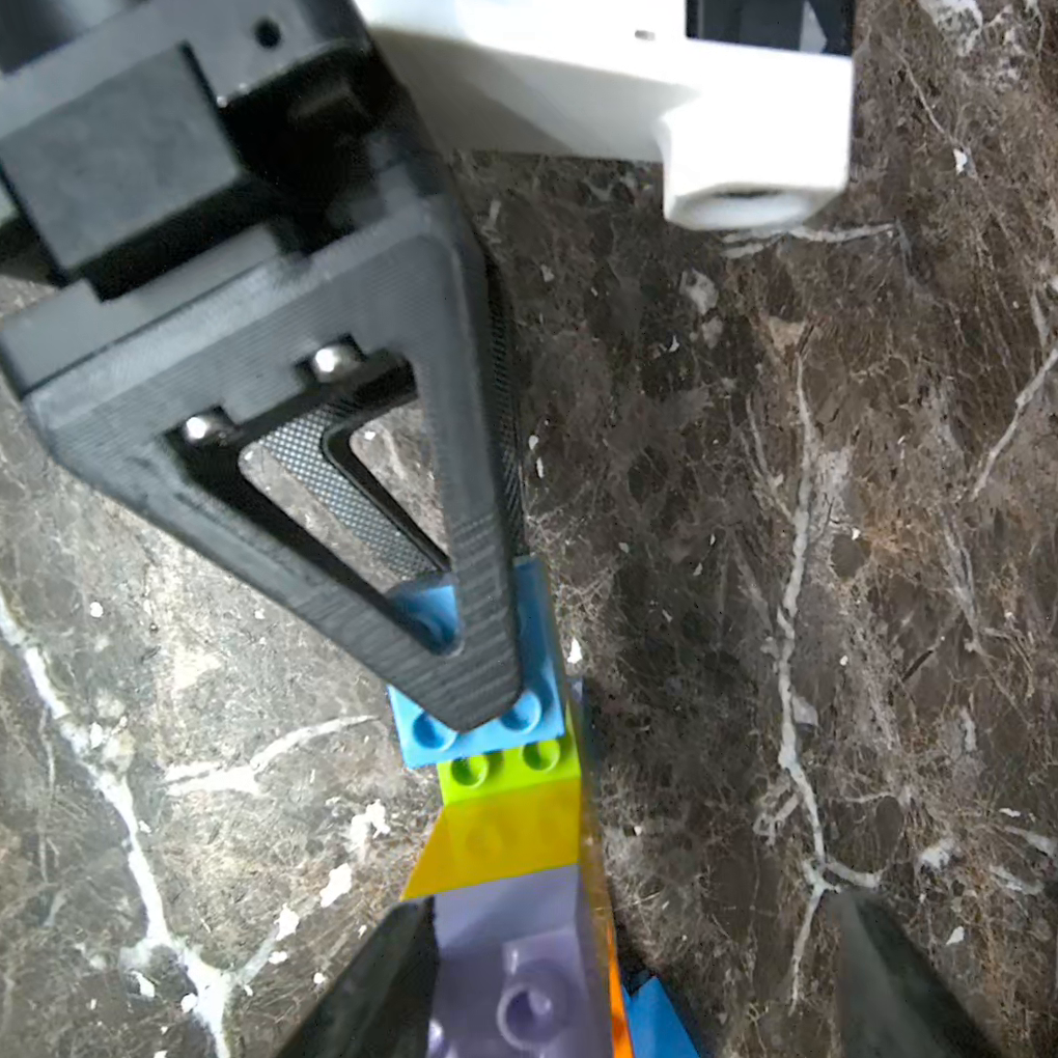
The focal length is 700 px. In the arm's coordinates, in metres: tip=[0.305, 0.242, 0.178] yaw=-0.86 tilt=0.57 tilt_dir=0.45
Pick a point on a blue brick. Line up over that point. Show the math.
Blue brick: pixel (428, 743)
Spot straight below the gripper: (609, 884)
Offset right in the picture ~ -0.031 m
Offset up in the picture ~ 0.018 m
Picture right, in the arm's axes = (cos(yaw), sin(yaw)) = (cos(-0.86), sin(-0.86)) = (0.652, -0.758)
Picture up, in the arm's axes = (-sin(yaw), cos(yaw)) = (0.758, 0.652)
Move = offset right * picture right + offset up * picture up = -0.031 * (0.652, -0.758) + 0.018 * (0.758, 0.652) = (-0.007, 0.035) m
Target = tip + move = (0.305, 0.242) + (-0.007, 0.035) = (0.298, 0.277) m
Length of the move = sqrt((-0.007)**2 + 0.035**2) = 0.036 m
Lined up before moving (within 0.02 m)? 0.036 >= 0.02, so no
